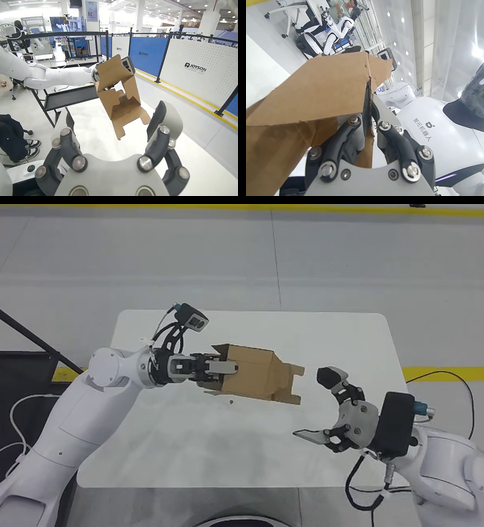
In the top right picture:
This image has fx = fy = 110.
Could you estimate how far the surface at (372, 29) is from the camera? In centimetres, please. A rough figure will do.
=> 599 cm
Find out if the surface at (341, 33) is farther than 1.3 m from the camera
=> Yes
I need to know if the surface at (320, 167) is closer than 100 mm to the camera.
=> Yes
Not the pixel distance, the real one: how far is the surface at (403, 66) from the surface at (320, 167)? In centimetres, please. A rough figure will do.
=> 686 cm
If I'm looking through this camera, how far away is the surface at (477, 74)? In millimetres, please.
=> 331 mm
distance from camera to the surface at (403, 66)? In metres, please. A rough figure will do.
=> 6.29 m
